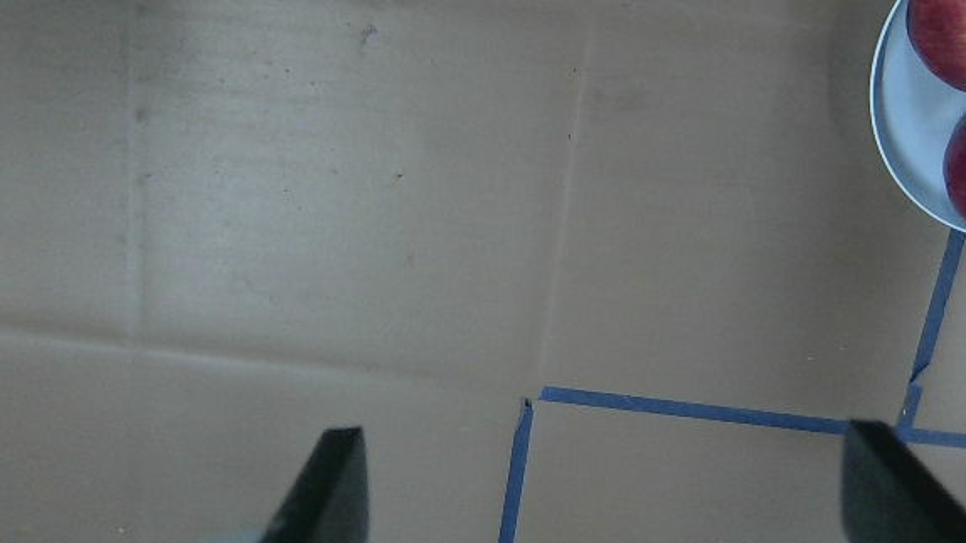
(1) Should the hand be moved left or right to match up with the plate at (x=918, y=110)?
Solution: Right
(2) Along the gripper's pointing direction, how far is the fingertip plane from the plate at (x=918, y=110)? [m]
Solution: 0.285 m
